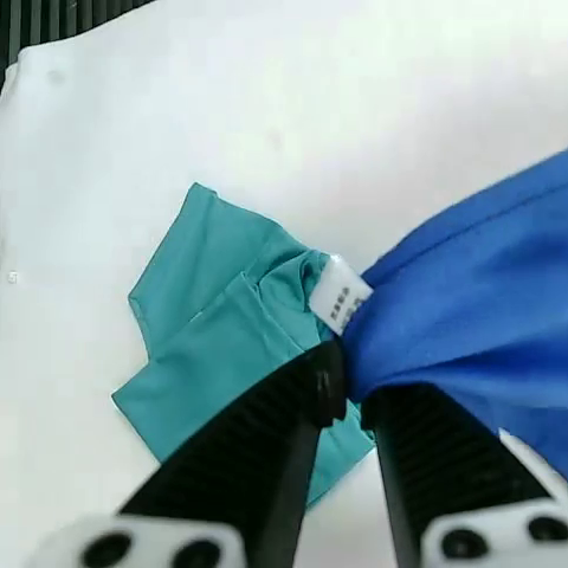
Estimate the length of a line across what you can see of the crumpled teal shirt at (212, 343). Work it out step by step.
Actual size ≈ 17.7 cm
Endpoints: (152, 451), (279, 227)
Size in the image = √((279 − 152)² + (451 − 227)²) = 257 px
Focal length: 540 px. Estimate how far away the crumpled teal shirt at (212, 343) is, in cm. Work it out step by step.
Distance from the camera = focal length × actual size / size in the image = 540 × 17.7 / 257 = 37.2 cm
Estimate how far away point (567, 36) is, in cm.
32.7
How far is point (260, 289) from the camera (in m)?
0.360
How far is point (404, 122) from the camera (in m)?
0.355
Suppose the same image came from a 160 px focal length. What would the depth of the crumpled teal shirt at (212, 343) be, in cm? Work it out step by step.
Distance from the camera = focal length × actual size / size in the image = 160 × 17.7 / 257 = 11.0 cm
